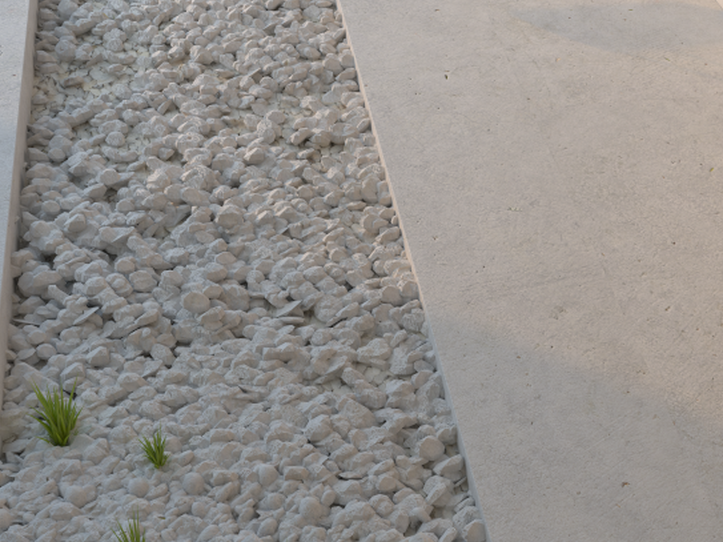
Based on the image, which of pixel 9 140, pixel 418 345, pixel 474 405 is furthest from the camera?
pixel 9 140

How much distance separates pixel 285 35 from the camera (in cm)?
323

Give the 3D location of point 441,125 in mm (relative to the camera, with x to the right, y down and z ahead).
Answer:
(196, -353, 2880)

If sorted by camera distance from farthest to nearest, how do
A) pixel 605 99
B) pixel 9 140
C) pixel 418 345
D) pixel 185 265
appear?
pixel 605 99 > pixel 9 140 > pixel 185 265 > pixel 418 345

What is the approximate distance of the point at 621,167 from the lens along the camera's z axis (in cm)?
277

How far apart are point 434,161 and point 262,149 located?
41 centimetres

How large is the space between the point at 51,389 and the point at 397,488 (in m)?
0.69

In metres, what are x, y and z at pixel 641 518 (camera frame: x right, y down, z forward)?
(0.48, 0.43, 2.00)

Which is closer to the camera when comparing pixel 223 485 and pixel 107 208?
pixel 223 485

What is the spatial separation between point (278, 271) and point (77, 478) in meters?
0.65

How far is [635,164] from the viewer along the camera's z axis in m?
2.78

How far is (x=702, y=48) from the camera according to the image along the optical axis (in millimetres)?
3184

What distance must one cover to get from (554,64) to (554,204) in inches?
23.6

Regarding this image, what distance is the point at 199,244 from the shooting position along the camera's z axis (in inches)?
101

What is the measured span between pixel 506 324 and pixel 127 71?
135cm

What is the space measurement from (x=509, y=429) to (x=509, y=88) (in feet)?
3.78

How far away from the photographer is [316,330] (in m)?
2.36

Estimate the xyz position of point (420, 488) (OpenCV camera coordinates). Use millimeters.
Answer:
(106, 392, 2109)

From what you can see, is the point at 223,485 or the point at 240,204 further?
the point at 240,204

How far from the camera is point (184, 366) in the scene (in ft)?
7.52

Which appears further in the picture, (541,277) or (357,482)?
(541,277)

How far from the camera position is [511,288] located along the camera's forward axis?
96.2 inches

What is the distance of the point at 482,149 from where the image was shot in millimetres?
2810
